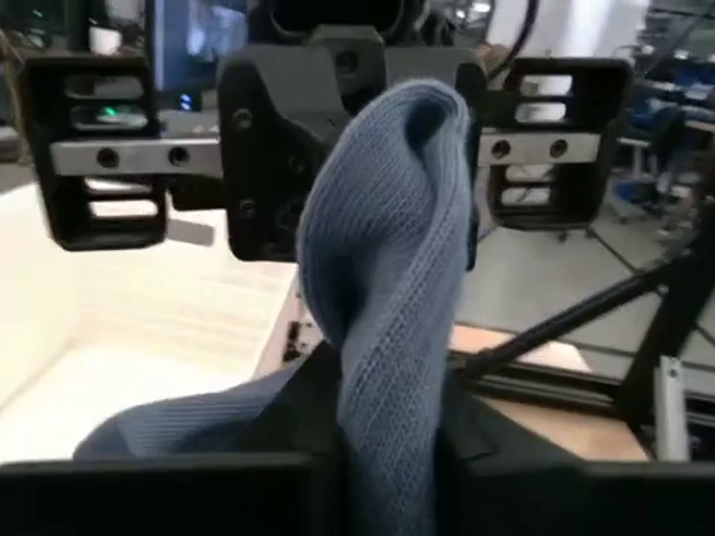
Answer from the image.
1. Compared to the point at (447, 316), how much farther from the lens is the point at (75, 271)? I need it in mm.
About 454 mm.
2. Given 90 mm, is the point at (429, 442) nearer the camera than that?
Yes.
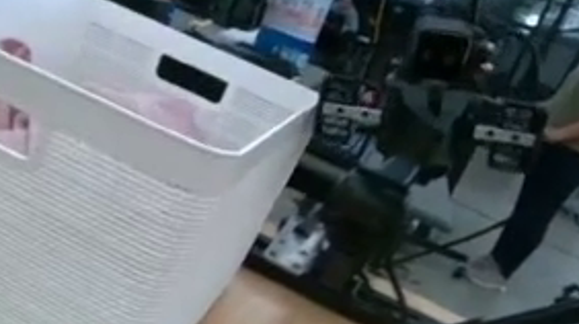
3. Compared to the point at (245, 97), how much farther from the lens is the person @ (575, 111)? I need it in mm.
About 3204 mm.
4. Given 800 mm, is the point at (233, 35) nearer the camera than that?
No.
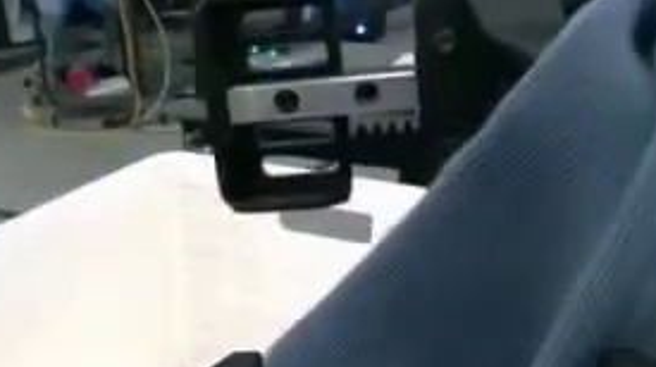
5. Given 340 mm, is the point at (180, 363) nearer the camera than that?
No.
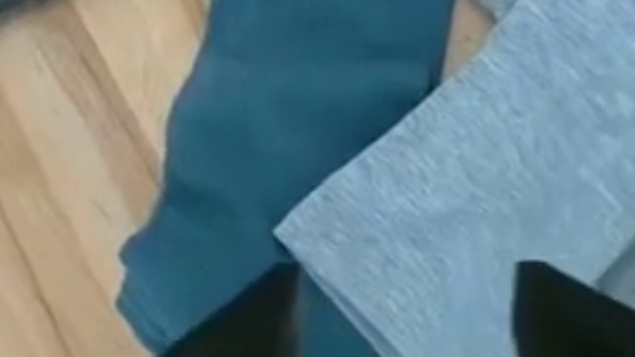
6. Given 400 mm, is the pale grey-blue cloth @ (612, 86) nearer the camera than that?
Yes.
